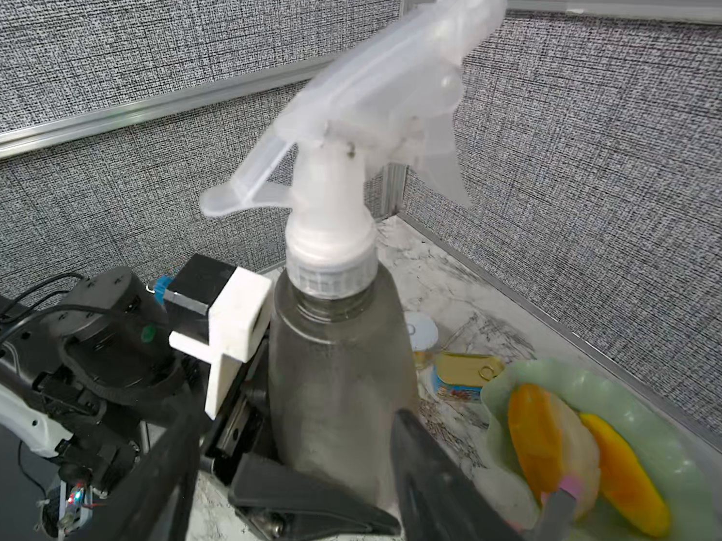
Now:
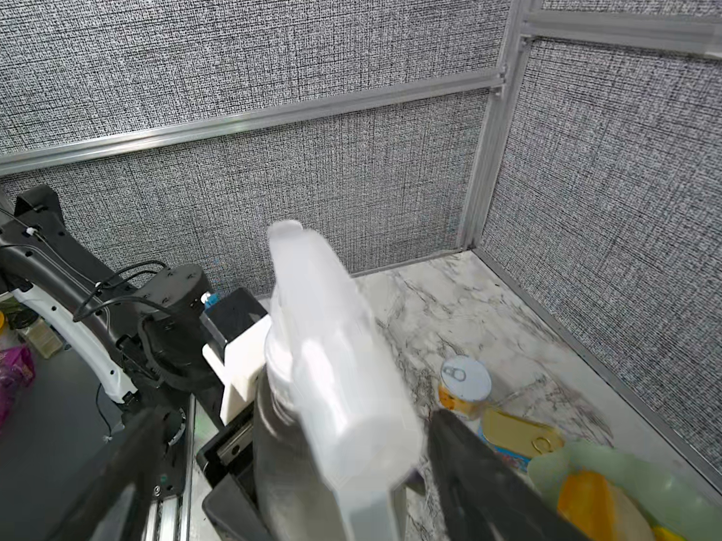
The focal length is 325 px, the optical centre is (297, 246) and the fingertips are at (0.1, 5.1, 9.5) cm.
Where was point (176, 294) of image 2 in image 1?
[105, 303]
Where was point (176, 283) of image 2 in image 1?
[102, 291]
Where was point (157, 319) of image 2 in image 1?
[84, 339]
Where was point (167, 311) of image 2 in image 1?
[105, 316]
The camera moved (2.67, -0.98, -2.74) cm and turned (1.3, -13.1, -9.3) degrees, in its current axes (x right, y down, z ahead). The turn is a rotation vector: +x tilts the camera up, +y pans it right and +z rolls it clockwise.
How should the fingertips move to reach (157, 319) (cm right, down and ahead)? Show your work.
Same point in image 1: (84, 339)
Lens distortion: small
Without the rotation = (84, 339) rotated by (-1.3, 13.1, 9.3) degrees = (166, 310)
Shift in x = 166 − 157 = 9 px, too small to triangulate
Estimated depth ≈ 25.5 cm
Right of the camera ≈ -10.9 cm
Down from the camera ≈ 5.3 cm
Offset = (right, down, depth) − fingertips = (-10.9, 5.3, 25.5) − (0.1, 5.1, 9.5) = (-11.0, 0.2, 16.0) cm
Between the fingers? no
